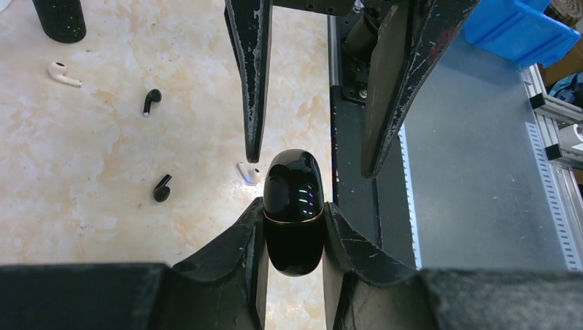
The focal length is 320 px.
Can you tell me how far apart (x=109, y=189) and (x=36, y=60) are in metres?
0.153

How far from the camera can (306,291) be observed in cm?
35.0

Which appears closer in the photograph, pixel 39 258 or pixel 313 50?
pixel 39 258

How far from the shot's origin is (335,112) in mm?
457

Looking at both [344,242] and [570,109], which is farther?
[570,109]

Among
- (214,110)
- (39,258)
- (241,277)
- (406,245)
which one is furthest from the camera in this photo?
(406,245)

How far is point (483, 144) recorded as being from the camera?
1.890ft

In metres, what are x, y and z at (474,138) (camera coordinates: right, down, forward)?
(0.335, -0.049, 0.571)

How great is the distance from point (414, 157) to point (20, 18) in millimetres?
519

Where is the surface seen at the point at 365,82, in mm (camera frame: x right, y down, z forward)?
(114, -127, 482)

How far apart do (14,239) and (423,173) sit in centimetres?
49.2

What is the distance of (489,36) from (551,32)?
11.7 cm

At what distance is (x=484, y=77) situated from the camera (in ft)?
2.166

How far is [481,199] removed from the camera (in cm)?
52.1

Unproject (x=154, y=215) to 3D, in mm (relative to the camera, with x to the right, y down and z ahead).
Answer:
(-137, 51, 315)

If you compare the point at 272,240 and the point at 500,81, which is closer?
the point at 272,240

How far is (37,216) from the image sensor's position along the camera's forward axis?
27.6 cm

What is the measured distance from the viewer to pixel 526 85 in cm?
72.4

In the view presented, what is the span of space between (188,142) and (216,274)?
30.8cm

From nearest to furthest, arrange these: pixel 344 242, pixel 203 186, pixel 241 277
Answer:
pixel 241 277 < pixel 344 242 < pixel 203 186

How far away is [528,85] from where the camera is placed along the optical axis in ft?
2.389

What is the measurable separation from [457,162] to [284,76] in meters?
0.323

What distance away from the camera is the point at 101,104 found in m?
0.331
